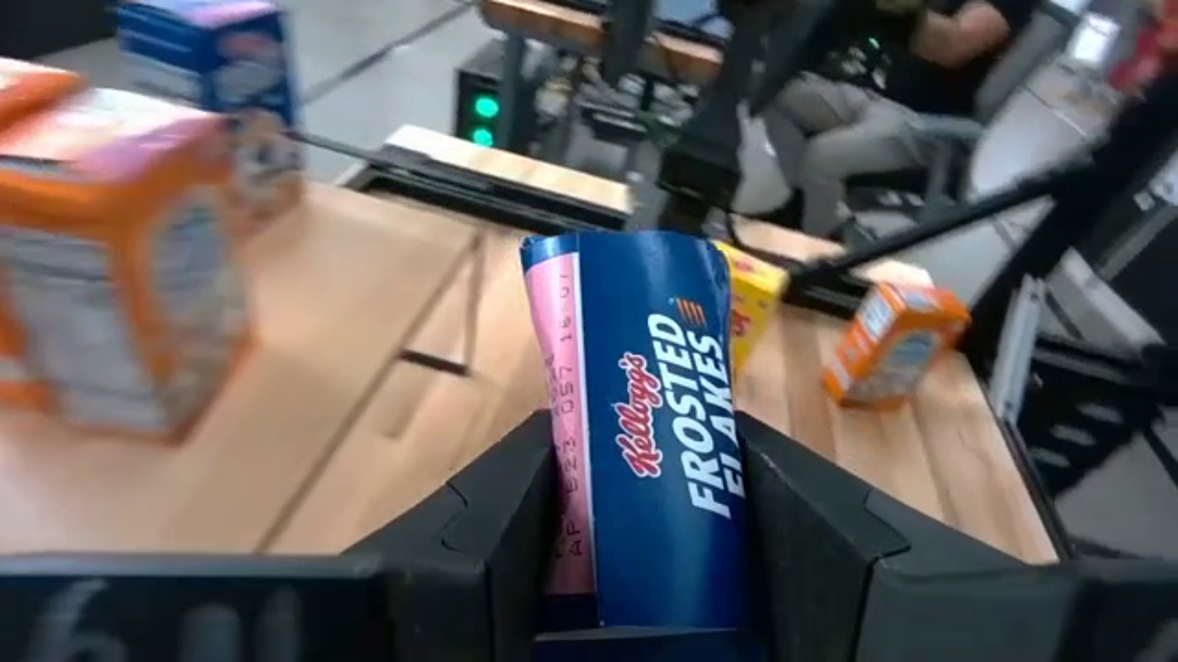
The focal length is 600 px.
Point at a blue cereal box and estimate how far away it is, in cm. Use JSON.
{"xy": [628, 291], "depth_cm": 10.0}
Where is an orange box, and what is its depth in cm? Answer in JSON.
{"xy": [910, 322], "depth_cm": 51.5}
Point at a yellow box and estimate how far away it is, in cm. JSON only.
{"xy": [759, 278], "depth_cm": 49.4}
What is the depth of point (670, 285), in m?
0.101
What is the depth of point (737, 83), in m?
0.594
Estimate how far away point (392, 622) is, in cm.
3.9
